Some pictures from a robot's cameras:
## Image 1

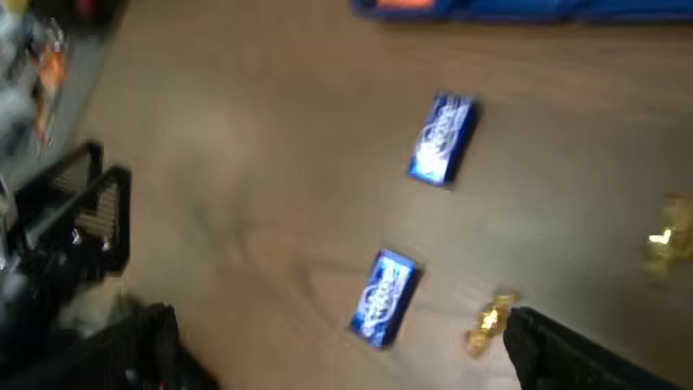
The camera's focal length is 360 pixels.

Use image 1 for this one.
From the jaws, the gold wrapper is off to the right as seen in the photo.
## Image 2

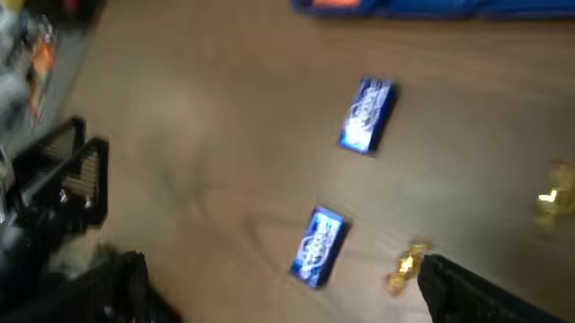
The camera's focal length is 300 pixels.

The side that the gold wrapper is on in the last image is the right.
